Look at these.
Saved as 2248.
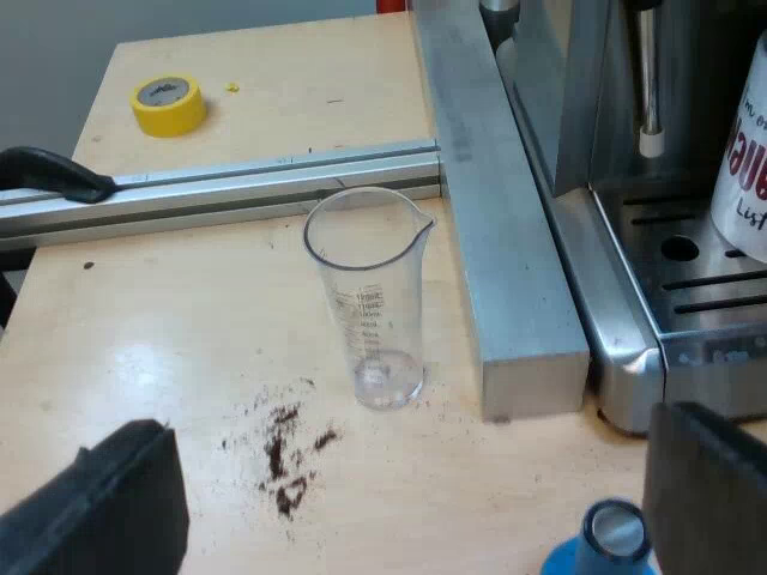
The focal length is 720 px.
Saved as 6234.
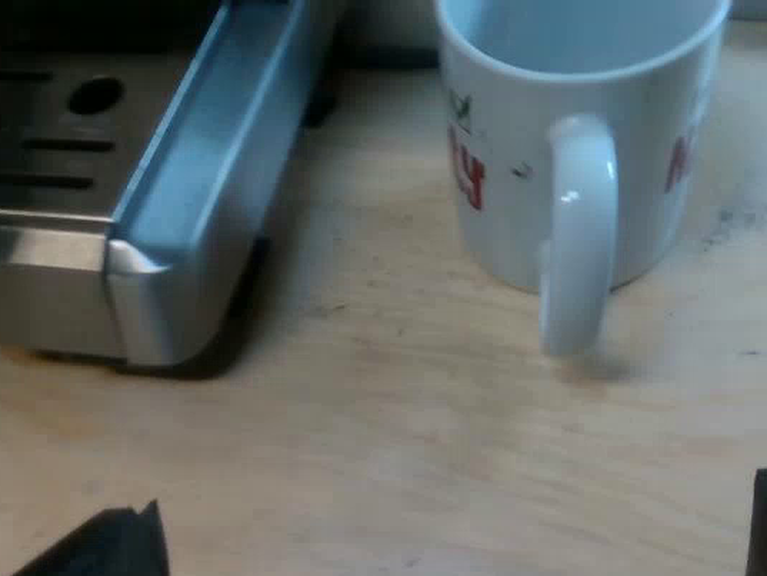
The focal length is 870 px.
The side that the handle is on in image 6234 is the right.
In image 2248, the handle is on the left.
